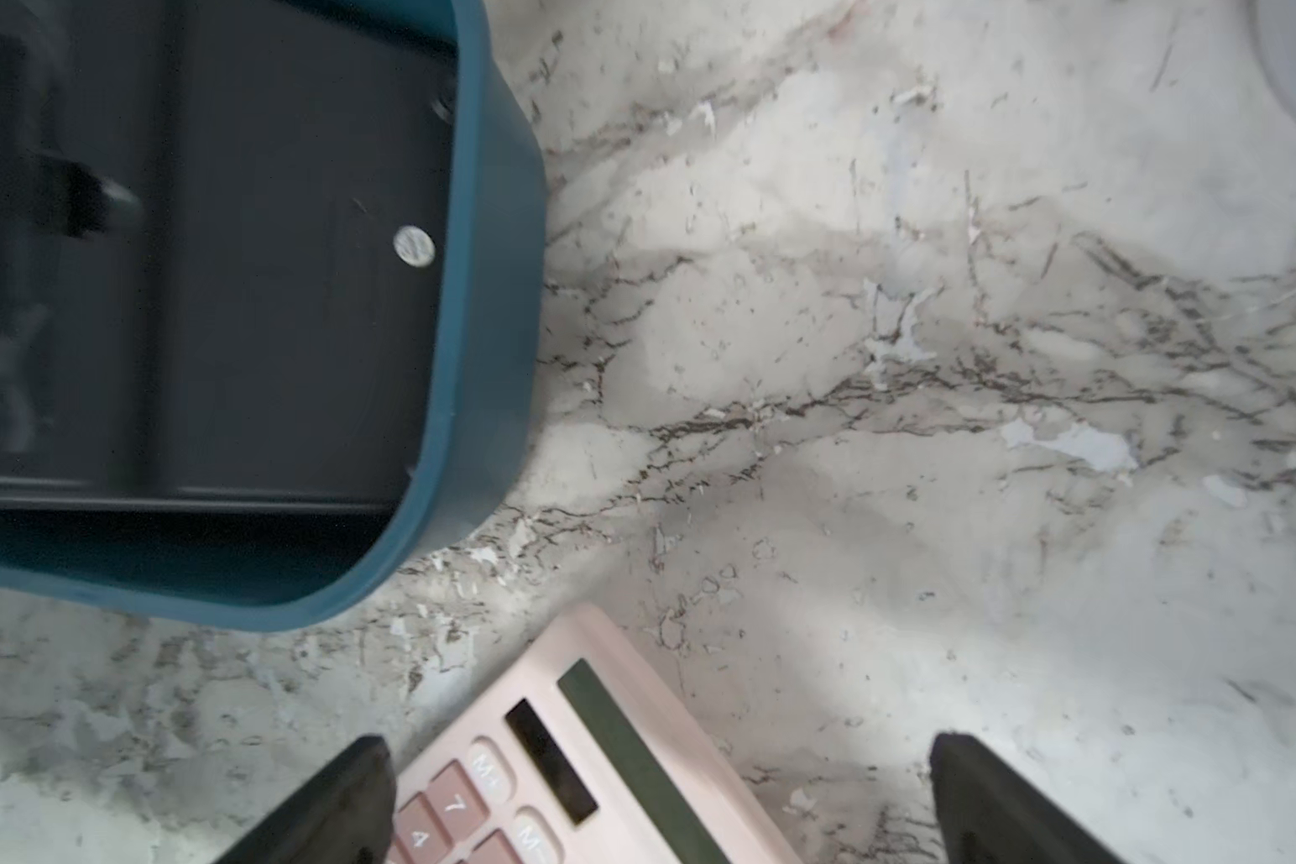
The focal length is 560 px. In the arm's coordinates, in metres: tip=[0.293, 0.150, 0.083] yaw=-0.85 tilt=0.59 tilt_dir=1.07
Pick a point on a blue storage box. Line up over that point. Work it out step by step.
Blue storage box: at (32, 552)
Going straight down, the gripper lands at: (708, 658)
Gap right in the picture ≈ -0.170 m
Gap up in the picture ≈ 0.029 m
Picture right, in the arm's axes = (cos(yaw), sin(yaw)) = (cos(-0.85), sin(-0.85)) = (0.660, -0.751)
Picture up, in the arm's axes = (-sin(yaw), cos(yaw)) = (0.751, 0.660)
Move = gap right × picture right + gap up × picture up = -0.170 × (0.660, -0.751) + 0.029 × (0.751, 0.660) = (-0.090, 0.147) m
New position = tip + move = (0.293, 0.150) + (-0.090, 0.147) = (0.203, 0.297) m
Length of the move = √((-0.090)² + 0.147²) = 0.172 m
Already lined up (within 0.02 m)? 0.172 ≥ 0.02, so no
